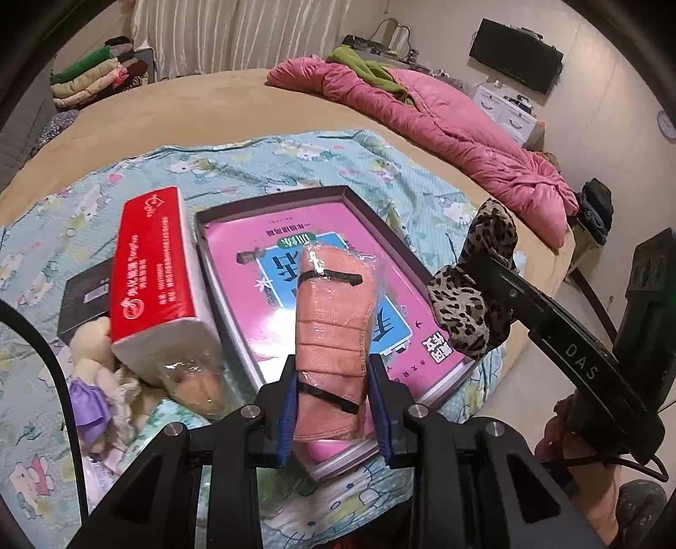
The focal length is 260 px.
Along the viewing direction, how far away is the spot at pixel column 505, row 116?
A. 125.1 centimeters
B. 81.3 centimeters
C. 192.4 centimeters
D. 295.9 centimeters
A
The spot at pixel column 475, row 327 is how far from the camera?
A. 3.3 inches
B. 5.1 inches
B
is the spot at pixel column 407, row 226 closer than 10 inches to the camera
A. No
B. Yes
A
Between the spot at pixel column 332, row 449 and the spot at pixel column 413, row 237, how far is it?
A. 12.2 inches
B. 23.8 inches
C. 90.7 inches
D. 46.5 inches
A
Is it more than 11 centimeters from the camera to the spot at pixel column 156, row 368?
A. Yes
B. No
A
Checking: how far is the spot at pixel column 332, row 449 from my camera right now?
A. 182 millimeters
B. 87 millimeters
A
